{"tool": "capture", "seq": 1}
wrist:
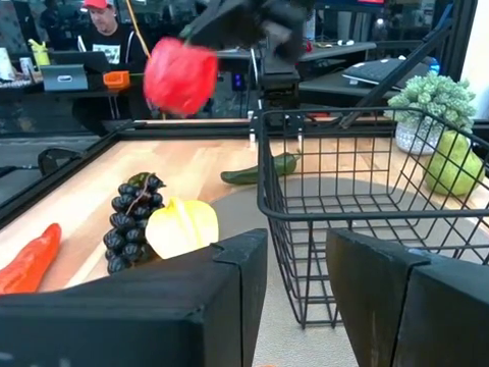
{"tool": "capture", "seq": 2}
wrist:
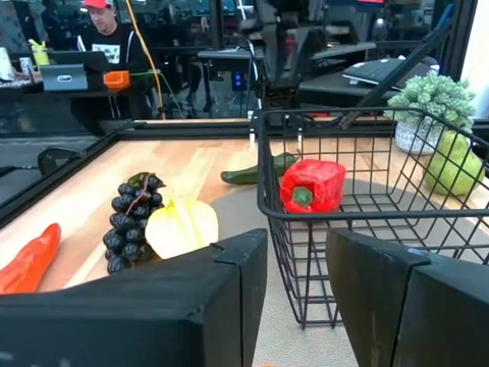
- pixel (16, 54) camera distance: 299 cm
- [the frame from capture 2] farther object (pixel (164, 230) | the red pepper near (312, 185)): the red pepper near (312, 185)
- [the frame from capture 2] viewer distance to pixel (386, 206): 46 cm
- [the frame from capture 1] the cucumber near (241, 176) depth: 53 cm
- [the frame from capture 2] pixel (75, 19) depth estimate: 275 cm
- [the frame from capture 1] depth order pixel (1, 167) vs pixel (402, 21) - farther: pixel (1, 167)
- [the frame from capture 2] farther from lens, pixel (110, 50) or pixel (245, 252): pixel (110, 50)
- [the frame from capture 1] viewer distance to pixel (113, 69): 218 cm
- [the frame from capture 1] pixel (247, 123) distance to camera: 78 cm
